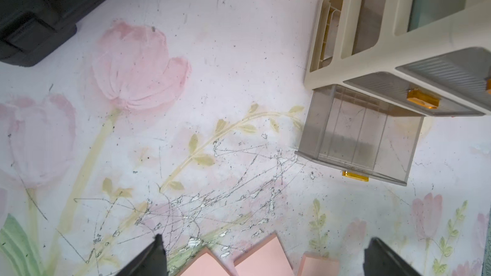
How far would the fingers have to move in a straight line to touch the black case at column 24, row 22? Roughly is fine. 28 cm.
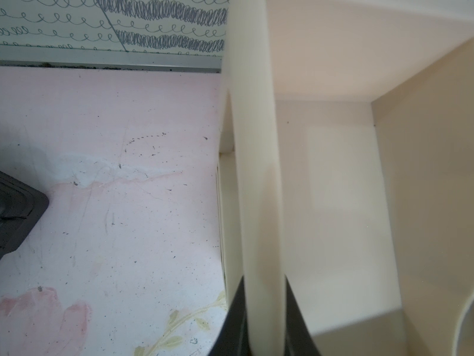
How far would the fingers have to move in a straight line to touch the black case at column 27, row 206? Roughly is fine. 30 cm.
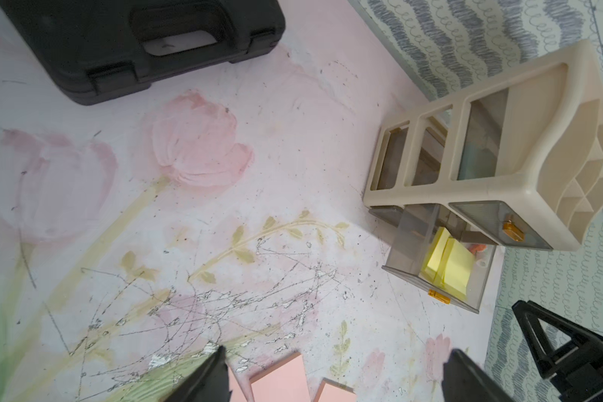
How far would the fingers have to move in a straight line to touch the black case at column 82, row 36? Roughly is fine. 30 cm.
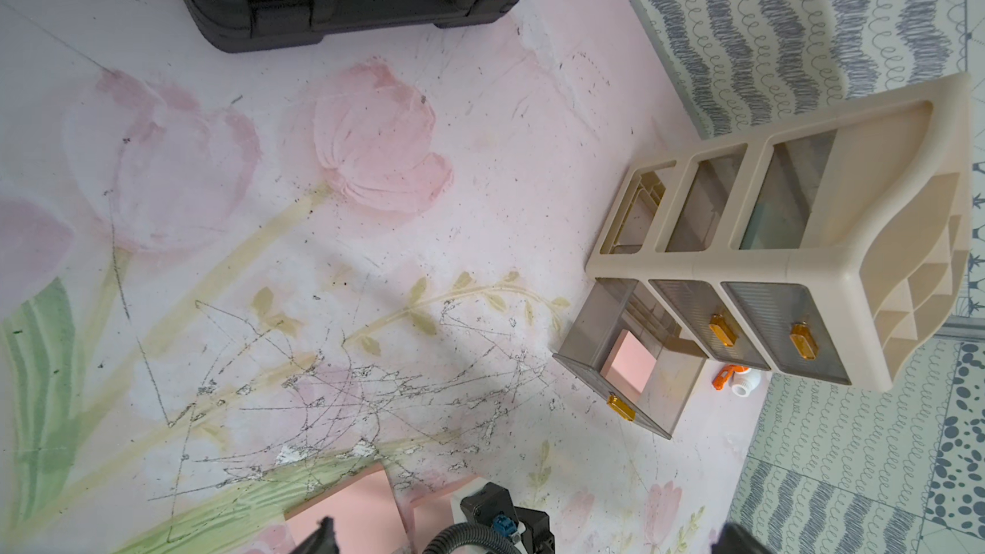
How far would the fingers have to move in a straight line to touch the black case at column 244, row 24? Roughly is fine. 29 cm.
